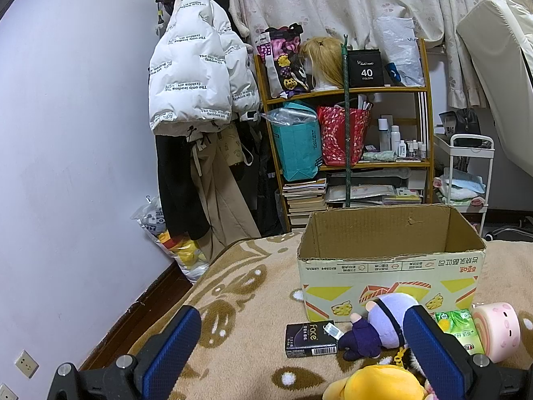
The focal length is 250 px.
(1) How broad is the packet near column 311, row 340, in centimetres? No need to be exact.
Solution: 6
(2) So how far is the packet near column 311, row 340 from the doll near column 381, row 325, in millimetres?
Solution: 87
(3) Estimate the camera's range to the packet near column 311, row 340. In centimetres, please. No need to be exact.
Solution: 29
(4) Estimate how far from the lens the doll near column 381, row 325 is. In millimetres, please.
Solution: 259
